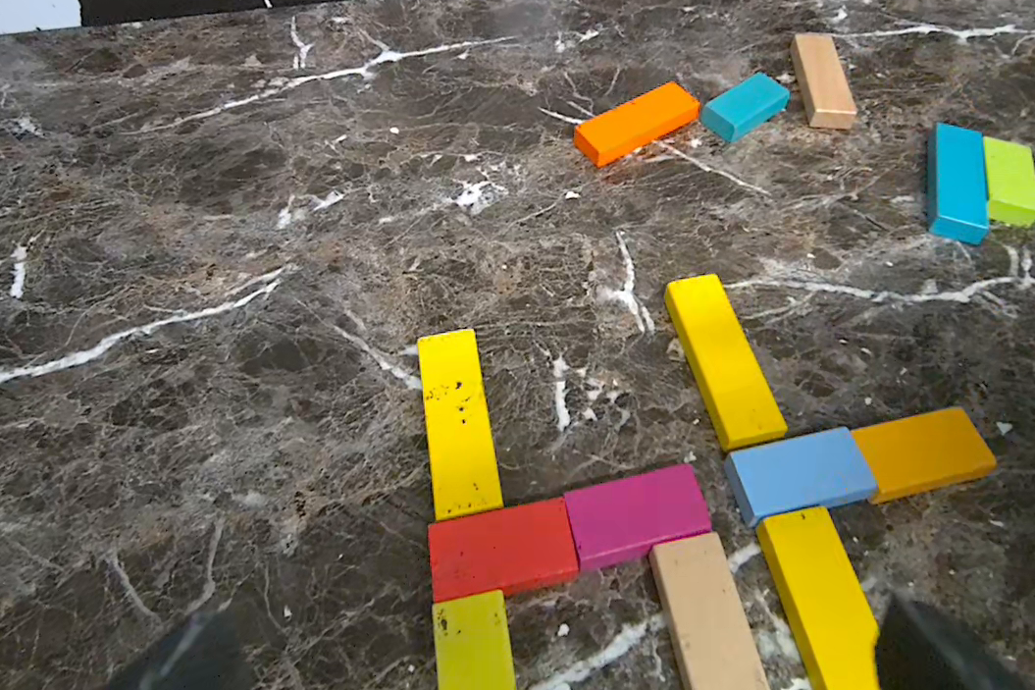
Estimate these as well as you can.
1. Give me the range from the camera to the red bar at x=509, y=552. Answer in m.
Approximately 0.275m.
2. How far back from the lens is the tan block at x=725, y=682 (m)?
Approximately 0.248m.
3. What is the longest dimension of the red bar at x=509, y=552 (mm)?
Approximately 59mm.
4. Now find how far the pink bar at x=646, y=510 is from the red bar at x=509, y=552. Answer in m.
Approximately 0.061m.
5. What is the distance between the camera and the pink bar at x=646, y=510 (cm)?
Approximately 28.6cm.
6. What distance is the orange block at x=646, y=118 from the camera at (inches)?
Approximately 17.9in.
